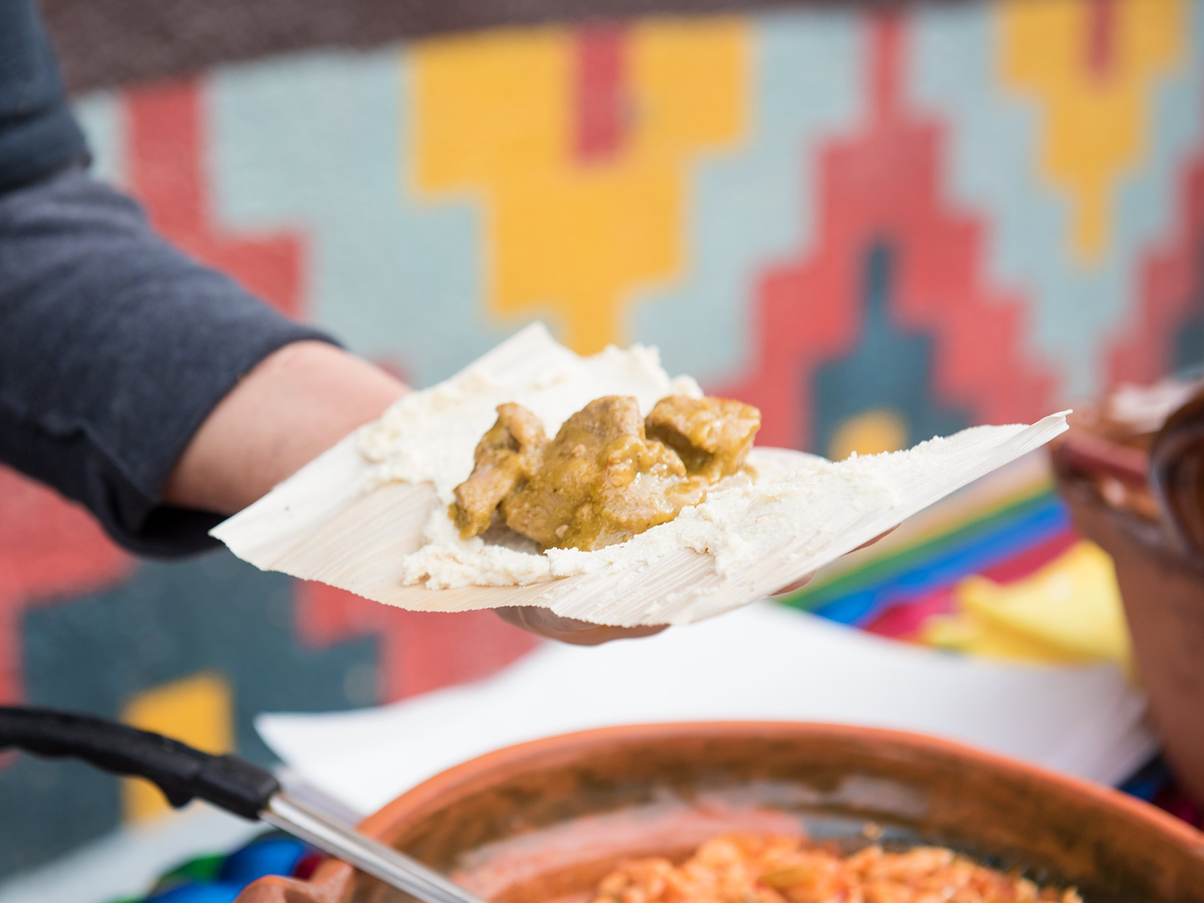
[request] Longest side of the corn husk @ (x=648, y=590) — how long?
[reply] 21.6 centimeters
[request] Does the chunk of meat @ (x=601, y=481) measure wider than 8.2 centimeters across? (yes/no)
[reply] no
[request] Depth estimate for the metal utensil handle @ (x=105, y=752), please.
[reply] 52.2 centimeters
[request] Give me the direct distance from the white paper napkin @ (x=725, y=691) to the white masa dough @ (x=705, y=526).
[reply] 27.1 centimeters
[request] From this vantage point, how far off is the white paper napkin @ (x=725, y=691)?
[reply] 74.6 centimeters
